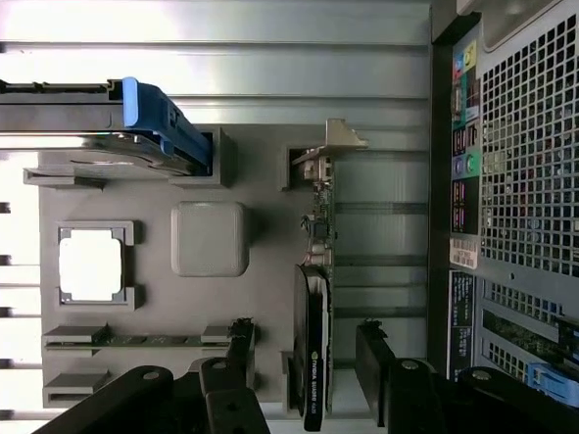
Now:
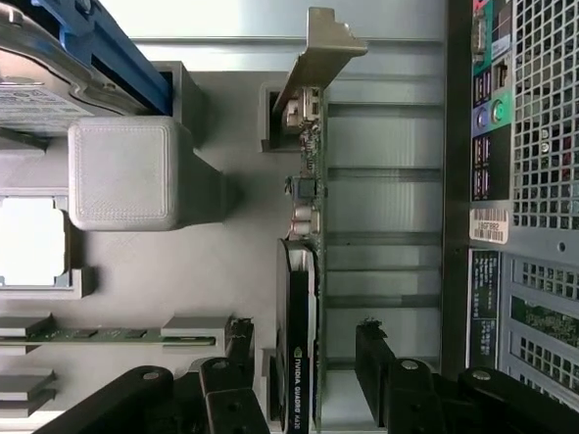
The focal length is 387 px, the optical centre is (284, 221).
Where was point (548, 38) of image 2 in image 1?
[503, 117]
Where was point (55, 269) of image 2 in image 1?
[113, 288]
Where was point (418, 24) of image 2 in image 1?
[408, 83]
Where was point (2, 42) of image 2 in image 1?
[121, 150]
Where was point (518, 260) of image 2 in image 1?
[488, 280]
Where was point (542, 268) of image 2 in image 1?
[505, 288]
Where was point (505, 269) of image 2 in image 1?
[478, 287]
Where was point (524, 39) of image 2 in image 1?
[488, 113]
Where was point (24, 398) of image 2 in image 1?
[91, 392]
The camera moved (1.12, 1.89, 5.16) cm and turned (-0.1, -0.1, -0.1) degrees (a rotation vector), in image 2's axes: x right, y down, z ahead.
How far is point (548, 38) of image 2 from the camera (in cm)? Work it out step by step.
In image 1: (503, 117)
Lens distortion: small
Corrected for the turn = (503, 117) rotated by (0.1, 0.1, 0.1) degrees = (504, 117)
Parallax in y = 117 - 38 = 79 px
Pixels from centre = 117 - 221 = -104 px
Depth = (focal length * move down - pixels from centre * move ahead) / parallax = (387 * 1.89 - (-104) * 5.16) / 79 = (731.43 - (-536.64)) / 79 = 1268.07 / 79 = 16.1 cm
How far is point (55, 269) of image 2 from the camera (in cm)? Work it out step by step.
In image 1: (113, 288)
Lens distortion: small
Corrected for the turn = (113, 288) rotated by (0.1, 0.1, 0.1) degrees = (114, 287)
Parallax in x = 114 - 55 = 59 px
Pixels from centre = 114 - 284 = -170 px
Depth = (focal length * move right - pixels from centre * move ahead) / parallax = (387 * 1.12 - (-170) * 5.16) / 59 = (433.44 - (-877.2)) / 59 = 1310.64 / 59 = 22.2 cm
